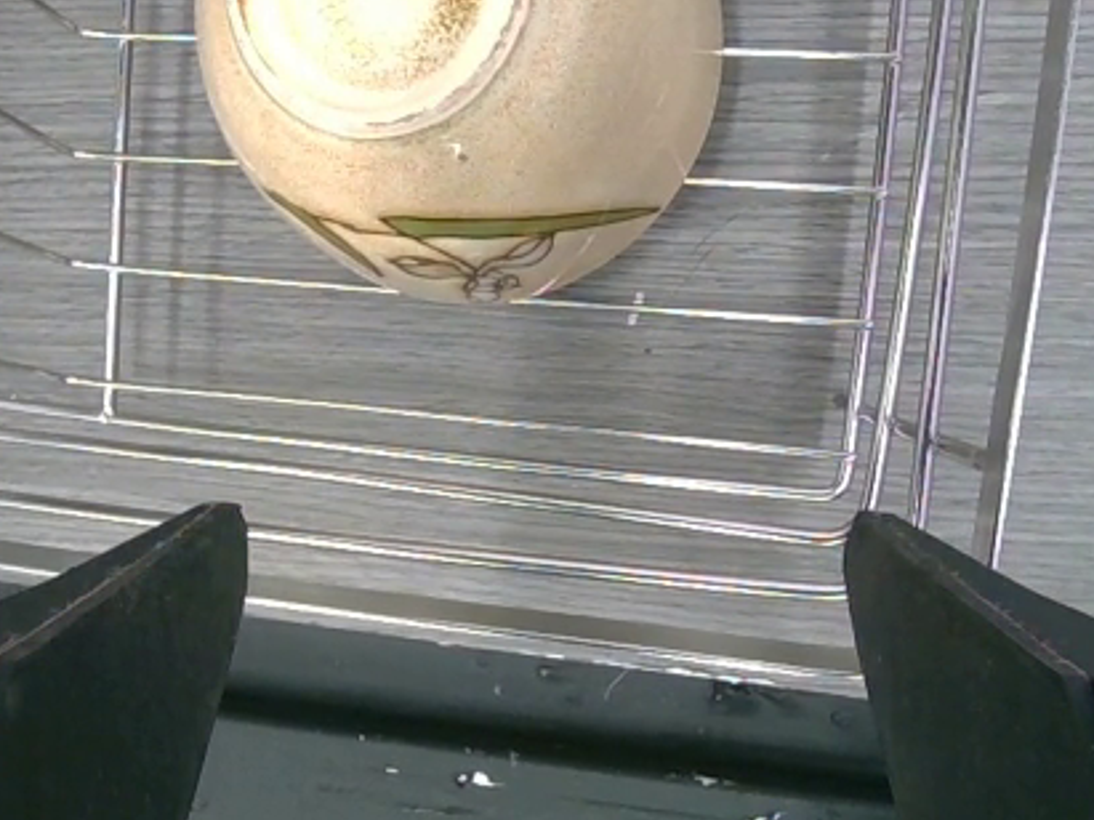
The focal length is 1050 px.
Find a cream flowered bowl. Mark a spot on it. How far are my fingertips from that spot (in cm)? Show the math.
Where the fingertips would meet: at (540, 540), depth ~ 14.9 cm
Cream flowered bowl: at (459, 14), depth ~ 18.5 cm
Ahead = object depth - fingertip depth = 18.5 - 14.9 = 3.6 cm
Right of the fingertips ~ -1.5 cm
Down from the fingertips ~ -8.9 cm
Total distance = sqrt(ahead**2 + right**2 + down**2) = sqrt(3.6**2 + (-1.5)**2 + (-8.9)**2) = 9.7 cm
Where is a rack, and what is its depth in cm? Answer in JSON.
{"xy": [14, 323], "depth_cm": 31.5}
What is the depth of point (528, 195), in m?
0.187
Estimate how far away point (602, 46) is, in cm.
18.5
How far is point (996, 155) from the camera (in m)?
0.250
